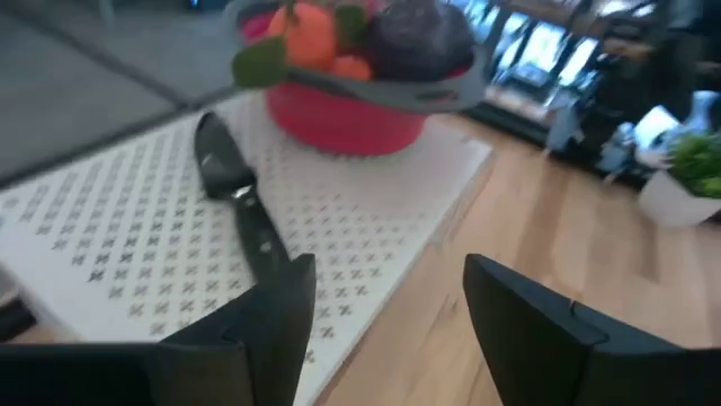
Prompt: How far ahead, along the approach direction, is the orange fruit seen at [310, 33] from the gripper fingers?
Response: 14.5 cm

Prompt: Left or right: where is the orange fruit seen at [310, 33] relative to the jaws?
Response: left

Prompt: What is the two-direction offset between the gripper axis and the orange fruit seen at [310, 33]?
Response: left: 4.2 cm; up: 7.9 cm

